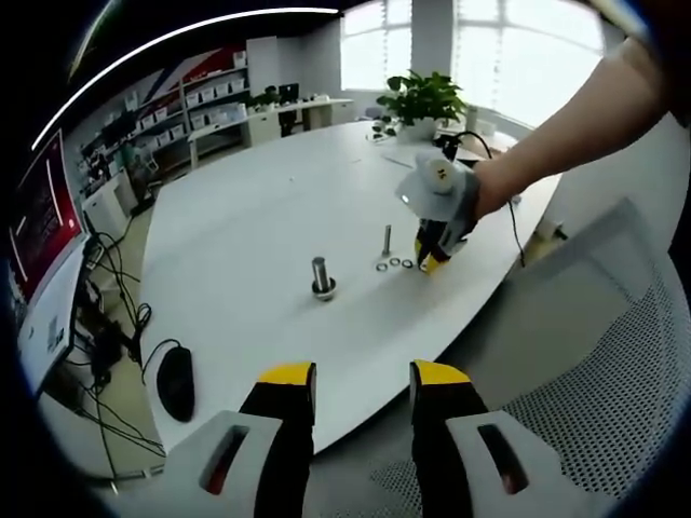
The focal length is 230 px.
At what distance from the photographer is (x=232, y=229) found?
46.0cm

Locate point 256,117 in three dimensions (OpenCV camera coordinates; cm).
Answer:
(-127.4, -180.2, 220.8)

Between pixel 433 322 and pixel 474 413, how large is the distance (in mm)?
248

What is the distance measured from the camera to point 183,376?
210 millimetres

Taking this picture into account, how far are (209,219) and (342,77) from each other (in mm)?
4171

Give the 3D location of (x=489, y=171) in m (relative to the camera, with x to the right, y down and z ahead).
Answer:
(0.154, -0.108, 0.222)

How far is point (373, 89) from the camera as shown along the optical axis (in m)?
2.95

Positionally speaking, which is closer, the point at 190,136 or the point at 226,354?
the point at 226,354

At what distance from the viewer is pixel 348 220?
1.532 ft

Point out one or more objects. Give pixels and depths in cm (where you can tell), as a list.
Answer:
- potted plant (421, 97): 76.0 cm
- black mouse (176, 380)

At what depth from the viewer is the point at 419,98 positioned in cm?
76.0

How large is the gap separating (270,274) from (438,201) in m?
0.28

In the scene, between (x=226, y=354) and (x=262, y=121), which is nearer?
(x=226, y=354)

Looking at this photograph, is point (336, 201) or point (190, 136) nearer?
point (336, 201)

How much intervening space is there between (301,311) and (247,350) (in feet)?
0.32

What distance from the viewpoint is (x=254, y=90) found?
3.45 metres

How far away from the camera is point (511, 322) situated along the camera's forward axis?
0.29m

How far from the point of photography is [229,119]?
7.385 ft
